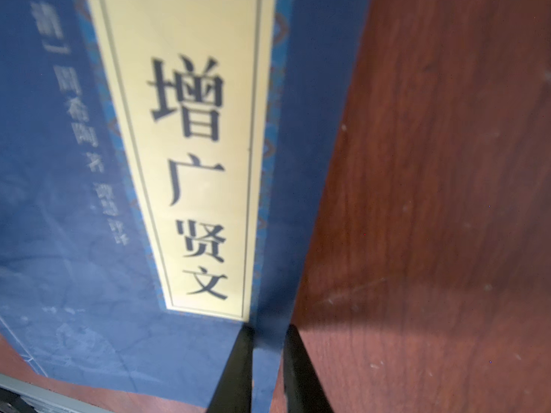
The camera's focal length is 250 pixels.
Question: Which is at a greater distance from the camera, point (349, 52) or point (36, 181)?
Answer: Between point (349, 52) and point (36, 181), the object deeper in the scene is point (36, 181).

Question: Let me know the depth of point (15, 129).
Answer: In this image, the depth of point (15, 129) is roughly 2.4 in.

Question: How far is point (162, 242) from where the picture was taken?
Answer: Relative to the camera, point (162, 242) sits at a depth of 3.0 in.

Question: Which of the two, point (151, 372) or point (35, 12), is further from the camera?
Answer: In terms of distance to the camera, between point (151, 372) and point (35, 12) the larger belongs to point (151, 372).

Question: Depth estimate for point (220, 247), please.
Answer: The depth of point (220, 247) is 3.0 in.

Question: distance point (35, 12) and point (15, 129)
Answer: A straight line from point (35, 12) to point (15, 129) would be 1.1 in long.

